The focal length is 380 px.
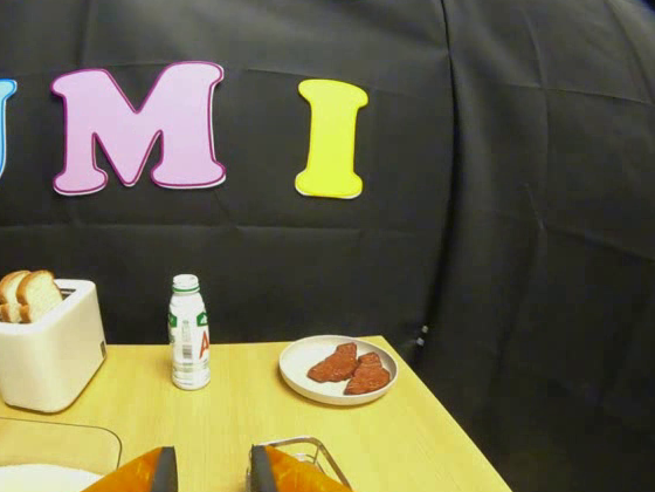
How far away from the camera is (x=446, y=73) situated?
37.33 inches

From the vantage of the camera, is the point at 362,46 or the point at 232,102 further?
the point at 362,46

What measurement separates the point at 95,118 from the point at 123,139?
3.21 inches

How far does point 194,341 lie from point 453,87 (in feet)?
3.269

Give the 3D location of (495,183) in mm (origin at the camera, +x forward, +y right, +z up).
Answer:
(903, 445, 187)

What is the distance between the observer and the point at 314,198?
2.759ft

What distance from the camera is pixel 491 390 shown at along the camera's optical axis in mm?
866

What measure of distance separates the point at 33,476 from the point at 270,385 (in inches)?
15.73

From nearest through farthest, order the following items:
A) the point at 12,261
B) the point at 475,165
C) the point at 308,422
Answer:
the point at 308,422 → the point at 12,261 → the point at 475,165

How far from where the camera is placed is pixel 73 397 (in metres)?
0.418

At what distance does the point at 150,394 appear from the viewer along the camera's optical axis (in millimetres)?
495

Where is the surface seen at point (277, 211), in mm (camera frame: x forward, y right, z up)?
(811, -105, 85)

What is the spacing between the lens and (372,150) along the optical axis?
88.3 cm

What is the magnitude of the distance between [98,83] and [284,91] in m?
0.396

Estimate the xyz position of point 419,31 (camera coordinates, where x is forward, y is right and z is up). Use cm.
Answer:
(89.8, 31.6, 68.7)

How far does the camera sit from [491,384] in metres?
0.869

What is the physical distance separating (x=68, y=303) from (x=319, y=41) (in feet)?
2.712

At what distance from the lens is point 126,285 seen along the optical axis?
0.702 metres

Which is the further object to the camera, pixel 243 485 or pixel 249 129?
pixel 249 129

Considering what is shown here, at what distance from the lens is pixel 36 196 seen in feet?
1.934

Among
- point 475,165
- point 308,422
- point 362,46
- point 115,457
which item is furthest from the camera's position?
point 475,165

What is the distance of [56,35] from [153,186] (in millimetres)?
472

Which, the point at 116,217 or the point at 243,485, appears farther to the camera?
the point at 116,217
